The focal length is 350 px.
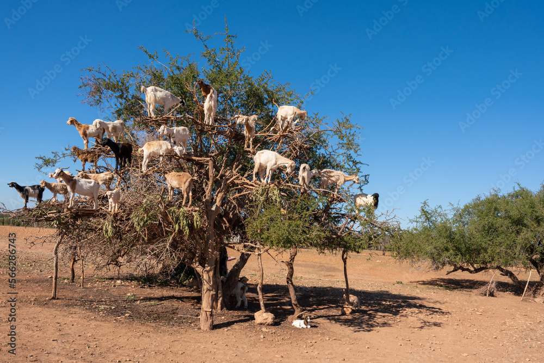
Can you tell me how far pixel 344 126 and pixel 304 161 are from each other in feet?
6.76

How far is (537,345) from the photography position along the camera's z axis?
10.1m

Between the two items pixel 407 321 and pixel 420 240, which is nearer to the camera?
pixel 407 321

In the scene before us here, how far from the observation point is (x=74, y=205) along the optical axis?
9273 mm

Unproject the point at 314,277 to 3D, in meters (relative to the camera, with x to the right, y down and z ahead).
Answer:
(2.89, 6.52, 23.42)

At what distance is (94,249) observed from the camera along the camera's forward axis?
10.9 metres

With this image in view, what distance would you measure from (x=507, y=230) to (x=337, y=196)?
1299 centimetres

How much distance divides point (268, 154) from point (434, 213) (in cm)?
1581

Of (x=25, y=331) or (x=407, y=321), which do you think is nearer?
(x=25, y=331)

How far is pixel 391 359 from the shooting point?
8.34 m

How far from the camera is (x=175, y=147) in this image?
8.90 metres

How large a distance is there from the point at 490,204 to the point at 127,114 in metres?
18.6

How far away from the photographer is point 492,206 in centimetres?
1867

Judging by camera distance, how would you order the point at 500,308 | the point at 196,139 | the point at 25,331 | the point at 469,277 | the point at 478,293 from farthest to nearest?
the point at 469,277 > the point at 478,293 > the point at 500,308 > the point at 196,139 > the point at 25,331

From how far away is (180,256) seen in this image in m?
10.0

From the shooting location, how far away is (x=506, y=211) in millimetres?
18156

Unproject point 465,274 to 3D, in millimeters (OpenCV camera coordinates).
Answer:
(14865, 7088, 26516)

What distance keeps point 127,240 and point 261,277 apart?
415 centimetres

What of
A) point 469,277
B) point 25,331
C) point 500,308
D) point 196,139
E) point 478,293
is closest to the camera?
point 25,331

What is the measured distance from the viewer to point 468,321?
12578mm

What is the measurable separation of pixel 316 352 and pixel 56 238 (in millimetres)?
8314

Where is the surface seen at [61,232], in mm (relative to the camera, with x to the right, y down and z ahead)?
(-6113, 1483, 10031)

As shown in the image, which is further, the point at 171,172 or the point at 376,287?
the point at 376,287
